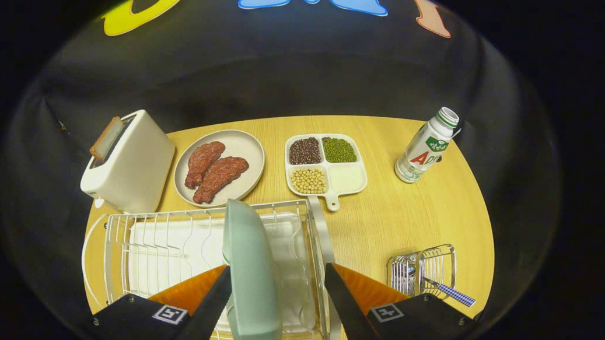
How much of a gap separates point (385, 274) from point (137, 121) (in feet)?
1.825

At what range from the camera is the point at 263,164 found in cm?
34.6

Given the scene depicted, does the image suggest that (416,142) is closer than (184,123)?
Yes

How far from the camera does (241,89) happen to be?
0.458 m

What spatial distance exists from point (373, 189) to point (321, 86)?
35.0 centimetres

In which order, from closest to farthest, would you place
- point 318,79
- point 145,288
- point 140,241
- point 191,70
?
point 145,288, point 140,241, point 191,70, point 318,79

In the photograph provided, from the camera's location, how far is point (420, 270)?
0.175 metres

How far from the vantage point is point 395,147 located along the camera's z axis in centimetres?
42.0

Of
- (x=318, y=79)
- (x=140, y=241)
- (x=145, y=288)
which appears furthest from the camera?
(x=318, y=79)

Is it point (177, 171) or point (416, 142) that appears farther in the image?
point (177, 171)

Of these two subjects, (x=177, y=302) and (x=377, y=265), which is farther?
(x=377, y=265)

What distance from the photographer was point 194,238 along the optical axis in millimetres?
268

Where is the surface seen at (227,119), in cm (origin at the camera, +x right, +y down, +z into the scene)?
(-22.2, -18.1, 53.2)

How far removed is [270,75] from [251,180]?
1.058ft

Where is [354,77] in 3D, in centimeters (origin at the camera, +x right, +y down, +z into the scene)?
(15.3, -30.3, 47.1)

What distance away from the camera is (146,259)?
231 millimetres

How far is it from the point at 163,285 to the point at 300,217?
0.960ft

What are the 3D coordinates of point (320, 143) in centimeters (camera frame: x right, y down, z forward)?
(3.7, -6.4, 39.8)

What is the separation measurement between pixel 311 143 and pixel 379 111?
33.1 centimetres

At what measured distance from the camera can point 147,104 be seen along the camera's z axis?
1.283ft

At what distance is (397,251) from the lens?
10.92 inches

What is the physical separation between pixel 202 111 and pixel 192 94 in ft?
0.244

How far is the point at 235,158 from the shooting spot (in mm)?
366
